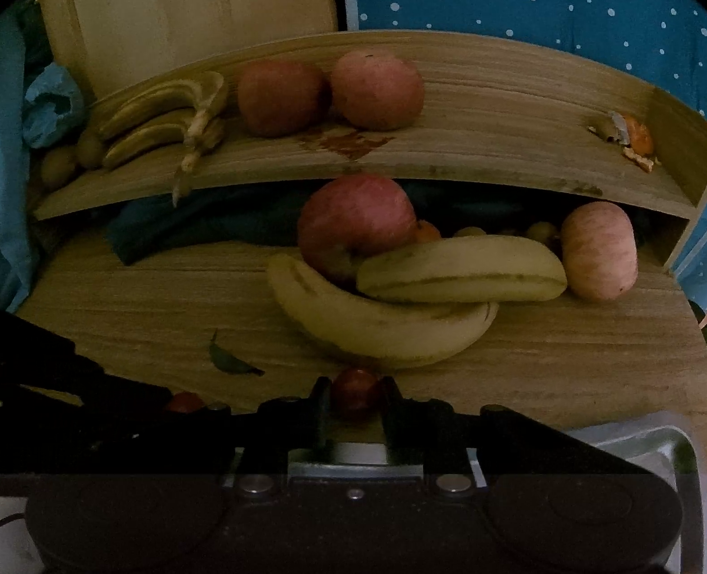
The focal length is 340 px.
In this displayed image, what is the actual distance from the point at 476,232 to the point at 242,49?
242 mm

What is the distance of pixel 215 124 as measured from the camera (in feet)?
0.701

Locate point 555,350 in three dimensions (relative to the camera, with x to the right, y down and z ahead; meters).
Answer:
(0.119, 0.036, 0.170)

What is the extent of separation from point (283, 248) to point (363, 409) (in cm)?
15.0

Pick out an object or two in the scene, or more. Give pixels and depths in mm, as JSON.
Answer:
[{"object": "large apple", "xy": [355, 223], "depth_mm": 171}, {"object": "green leaf", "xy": [229, 360], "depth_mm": 188}, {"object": "shelf", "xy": [486, 144], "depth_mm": 200}, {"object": "paler apple", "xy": [599, 251], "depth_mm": 155}]

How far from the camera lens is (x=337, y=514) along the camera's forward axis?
46mm

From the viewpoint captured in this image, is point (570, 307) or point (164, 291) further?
point (164, 291)

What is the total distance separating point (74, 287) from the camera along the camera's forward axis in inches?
9.94

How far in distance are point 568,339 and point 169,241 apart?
308 millimetres

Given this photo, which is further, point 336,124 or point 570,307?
point 336,124

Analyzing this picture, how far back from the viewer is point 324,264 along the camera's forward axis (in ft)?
0.605

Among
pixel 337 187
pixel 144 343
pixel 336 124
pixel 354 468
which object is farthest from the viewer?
pixel 336 124

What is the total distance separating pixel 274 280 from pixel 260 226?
0.080 meters

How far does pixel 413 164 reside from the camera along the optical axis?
189 mm

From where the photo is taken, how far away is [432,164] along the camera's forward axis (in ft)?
0.617

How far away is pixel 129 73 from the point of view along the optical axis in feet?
0.811

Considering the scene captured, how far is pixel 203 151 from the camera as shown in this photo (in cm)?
21.5

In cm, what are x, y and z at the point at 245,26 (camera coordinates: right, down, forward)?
(-9.3, -22.9, 21.7)
